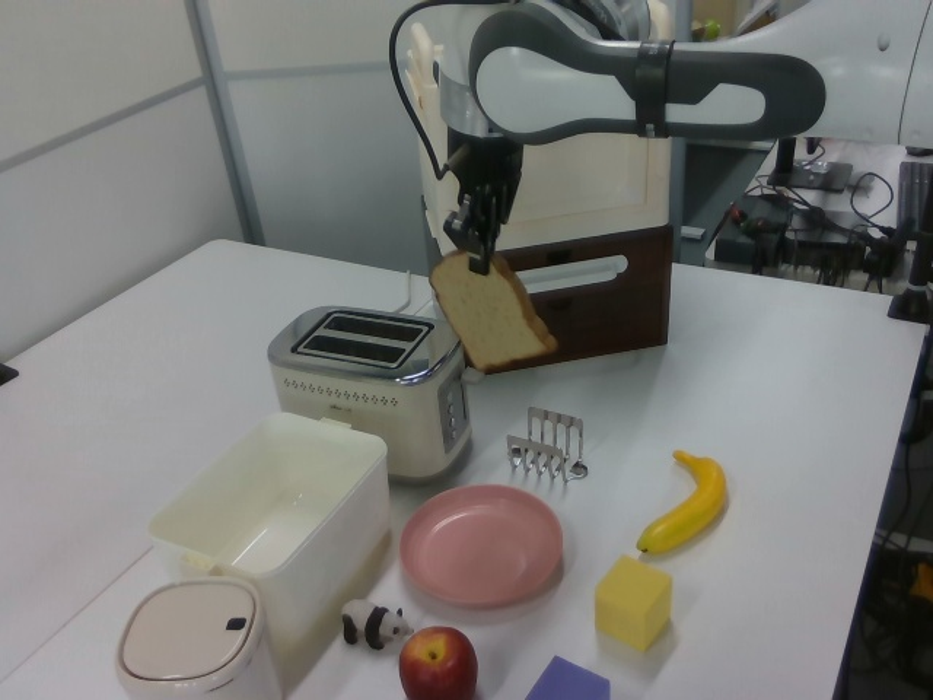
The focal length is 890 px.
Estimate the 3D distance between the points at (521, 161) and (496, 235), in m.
0.103
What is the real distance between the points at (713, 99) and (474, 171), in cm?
28.4
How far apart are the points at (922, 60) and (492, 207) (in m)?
0.415
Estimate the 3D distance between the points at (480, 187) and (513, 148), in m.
0.053
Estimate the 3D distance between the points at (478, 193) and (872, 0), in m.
0.382
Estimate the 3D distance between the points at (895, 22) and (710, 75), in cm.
12.0
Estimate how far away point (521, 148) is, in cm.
85.0
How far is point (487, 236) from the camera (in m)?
0.920
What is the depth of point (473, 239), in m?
0.886
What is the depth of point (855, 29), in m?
0.587
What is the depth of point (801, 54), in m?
0.589
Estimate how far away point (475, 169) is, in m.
0.843
